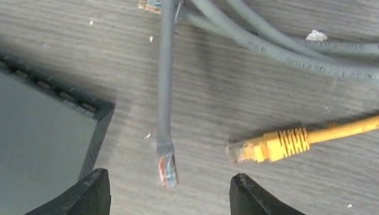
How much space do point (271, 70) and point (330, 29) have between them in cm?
3.3

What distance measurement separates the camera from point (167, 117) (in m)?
0.21

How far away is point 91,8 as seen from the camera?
0.652ft

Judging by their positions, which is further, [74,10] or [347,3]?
[74,10]

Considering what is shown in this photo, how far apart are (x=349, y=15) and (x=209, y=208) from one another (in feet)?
0.43

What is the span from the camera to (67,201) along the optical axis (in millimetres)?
103

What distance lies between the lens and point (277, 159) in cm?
19.4

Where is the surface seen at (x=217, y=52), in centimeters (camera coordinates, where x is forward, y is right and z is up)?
(19.3, 1.4, 2.8)

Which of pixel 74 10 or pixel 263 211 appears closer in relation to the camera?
pixel 263 211

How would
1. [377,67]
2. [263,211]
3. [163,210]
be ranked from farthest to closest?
[163,210] → [377,67] → [263,211]

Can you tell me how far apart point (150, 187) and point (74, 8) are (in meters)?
0.11

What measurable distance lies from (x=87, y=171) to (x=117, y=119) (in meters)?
0.04

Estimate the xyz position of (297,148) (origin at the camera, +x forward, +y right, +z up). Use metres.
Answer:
(0.191, 0.056, -0.022)

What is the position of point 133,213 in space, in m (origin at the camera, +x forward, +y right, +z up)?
(0.235, -0.037, -0.070)

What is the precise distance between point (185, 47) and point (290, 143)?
7.5cm

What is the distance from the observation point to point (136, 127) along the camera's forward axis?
0.22m

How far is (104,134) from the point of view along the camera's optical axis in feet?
0.71

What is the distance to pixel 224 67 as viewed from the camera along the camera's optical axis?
195 millimetres

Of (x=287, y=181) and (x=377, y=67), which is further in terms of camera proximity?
(x=287, y=181)

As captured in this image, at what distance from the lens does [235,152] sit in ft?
0.68

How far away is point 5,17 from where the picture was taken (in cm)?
21.0

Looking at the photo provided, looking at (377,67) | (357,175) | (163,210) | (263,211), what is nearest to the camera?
(263,211)

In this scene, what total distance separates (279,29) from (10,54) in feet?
0.51
